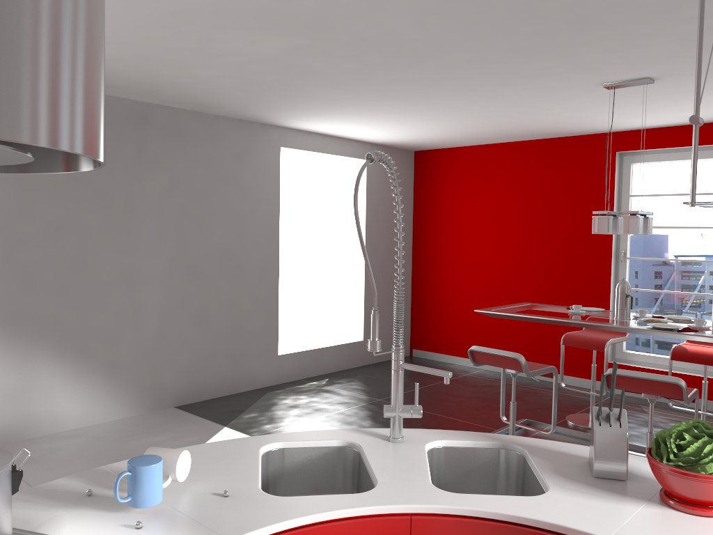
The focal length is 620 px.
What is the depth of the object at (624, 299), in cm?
420.2
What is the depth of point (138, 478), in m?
1.421
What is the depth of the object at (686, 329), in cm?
371.3
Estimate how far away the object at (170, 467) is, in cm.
159.1
